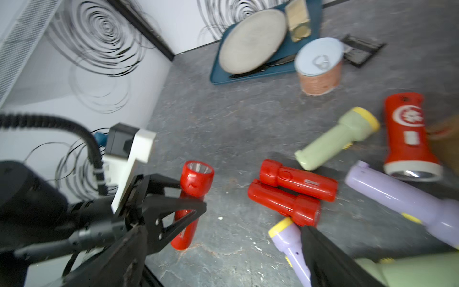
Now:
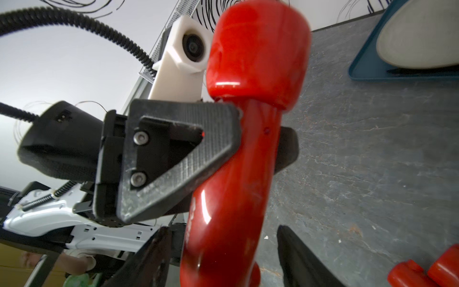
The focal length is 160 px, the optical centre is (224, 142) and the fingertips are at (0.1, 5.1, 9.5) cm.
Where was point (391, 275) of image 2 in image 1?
[248, 193]
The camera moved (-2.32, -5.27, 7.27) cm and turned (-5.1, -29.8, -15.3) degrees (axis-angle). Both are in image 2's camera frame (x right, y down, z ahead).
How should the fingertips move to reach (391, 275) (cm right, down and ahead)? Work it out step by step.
Same point in image 1: (248, 193)
Lens distortion: small
Without the rotation = (248, 193) rotated by (5.1, 29.8, 15.3) degrees = (329, 205)
Parallax in y = 205 − 275 = -70 px
Pixels from centre = 205 − 142 = 63 px
Depth = (focal length × move down − pixels from centre × move ahead) ÷ parallax = (160 × (-5.27) − 63 × 7.27) ÷ (-70) = (-843.2 − 458.01) ÷ (-70) = -1301.21 ÷ (-70) = 18.6 cm
Right of the camera ≈ 19.4 cm
Down from the camera ≈ 14.3 cm
From the fingertips = (right, down, depth) − fingertips = (19.4, 14.3, 18.6) − (0.1, 5.1, 9.5) = (19.3, 9.2, 9.1) cm
Would closing now pinch that exact spot? no
